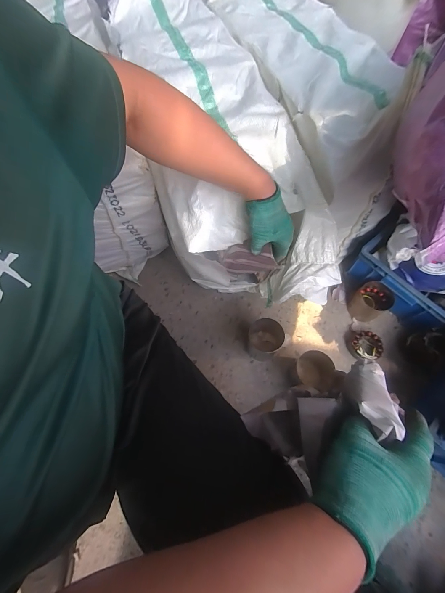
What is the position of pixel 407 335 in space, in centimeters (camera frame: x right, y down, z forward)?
(52.7, 11.2, 74.2)

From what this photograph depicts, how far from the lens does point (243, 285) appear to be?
751 millimetres

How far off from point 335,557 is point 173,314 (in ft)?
2.309

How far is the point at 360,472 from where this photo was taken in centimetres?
23.0

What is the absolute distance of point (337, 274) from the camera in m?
0.556

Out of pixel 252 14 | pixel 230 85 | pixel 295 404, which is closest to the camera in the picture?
pixel 295 404

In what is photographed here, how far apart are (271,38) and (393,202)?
1.624ft

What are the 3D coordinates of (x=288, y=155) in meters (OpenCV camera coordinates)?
(0.138, -0.294, 0.542)

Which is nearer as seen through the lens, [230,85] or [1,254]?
[1,254]

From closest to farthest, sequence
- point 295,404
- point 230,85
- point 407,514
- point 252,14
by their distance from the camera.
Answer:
point 407,514 < point 295,404 < point 230,85 < point 252,14

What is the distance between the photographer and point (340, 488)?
0.738 ft

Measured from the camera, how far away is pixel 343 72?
54.6 cm

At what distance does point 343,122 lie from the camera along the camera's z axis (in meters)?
0.488

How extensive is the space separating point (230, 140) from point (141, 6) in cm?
59.0

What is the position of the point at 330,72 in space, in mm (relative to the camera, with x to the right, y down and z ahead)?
(223, -464, 539)

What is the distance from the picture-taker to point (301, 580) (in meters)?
0.177

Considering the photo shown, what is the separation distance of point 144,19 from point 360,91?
0.567 metres

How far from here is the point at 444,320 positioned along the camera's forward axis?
66.4 centimetres

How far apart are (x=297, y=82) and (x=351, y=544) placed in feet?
2.364

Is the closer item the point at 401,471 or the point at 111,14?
the point at 401,471

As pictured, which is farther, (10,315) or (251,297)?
(251,297)

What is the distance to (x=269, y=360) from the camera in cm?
77.0

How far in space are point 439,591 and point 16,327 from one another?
94.1 centimetres
